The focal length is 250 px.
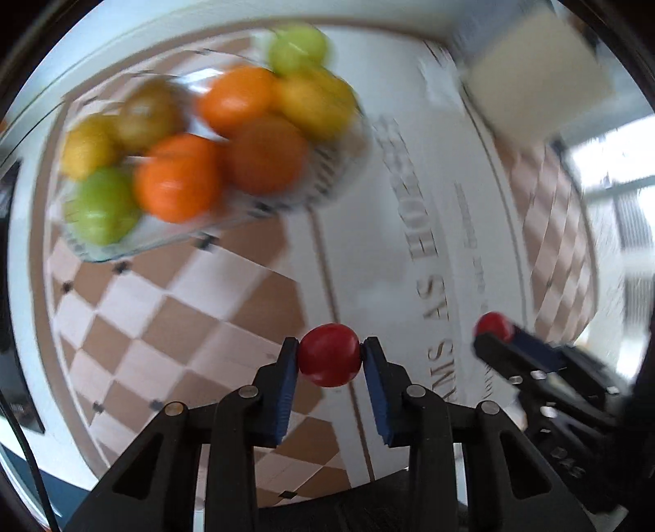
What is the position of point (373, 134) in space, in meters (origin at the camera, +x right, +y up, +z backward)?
(0.041, 0.136, -0.208)

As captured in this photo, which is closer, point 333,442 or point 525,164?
point 333,442

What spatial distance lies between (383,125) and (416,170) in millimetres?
56

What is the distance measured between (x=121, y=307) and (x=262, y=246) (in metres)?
0.139

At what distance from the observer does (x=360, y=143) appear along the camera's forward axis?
205 mm

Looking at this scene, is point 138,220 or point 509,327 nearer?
point 509,327

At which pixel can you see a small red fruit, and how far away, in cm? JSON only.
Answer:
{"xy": [330, 360], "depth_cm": 10.5}

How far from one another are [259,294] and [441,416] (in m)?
0.153

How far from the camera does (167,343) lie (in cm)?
16.7

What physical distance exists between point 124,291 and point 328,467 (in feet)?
0.794

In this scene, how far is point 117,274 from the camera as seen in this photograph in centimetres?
15.9

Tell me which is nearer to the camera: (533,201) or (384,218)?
(384,218)

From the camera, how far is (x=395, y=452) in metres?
0.200

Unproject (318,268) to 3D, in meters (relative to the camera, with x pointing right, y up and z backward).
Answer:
(-0.009, 0.008, -0.193)

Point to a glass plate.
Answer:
(287, 205)

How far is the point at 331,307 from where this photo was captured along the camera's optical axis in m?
0.194

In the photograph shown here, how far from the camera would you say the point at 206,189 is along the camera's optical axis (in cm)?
14.4

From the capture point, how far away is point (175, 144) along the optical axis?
0.412ft

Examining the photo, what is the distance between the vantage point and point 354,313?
19.7 centimetres
